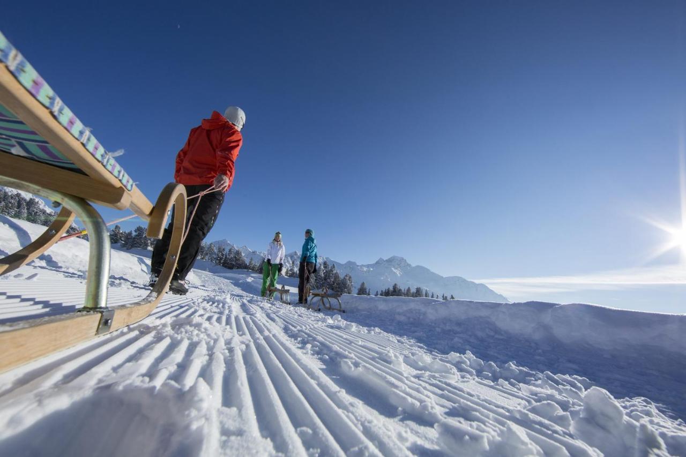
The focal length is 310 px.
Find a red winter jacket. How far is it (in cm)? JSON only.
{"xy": [209, 152], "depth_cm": 273.5}
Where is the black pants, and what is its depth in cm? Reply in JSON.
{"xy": [193, 230], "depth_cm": 260.0}
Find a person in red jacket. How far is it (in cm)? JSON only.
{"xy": [200, 178], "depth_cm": 268.9}
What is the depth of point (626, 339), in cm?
260.0
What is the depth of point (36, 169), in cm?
122.1
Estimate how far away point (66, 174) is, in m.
1.23
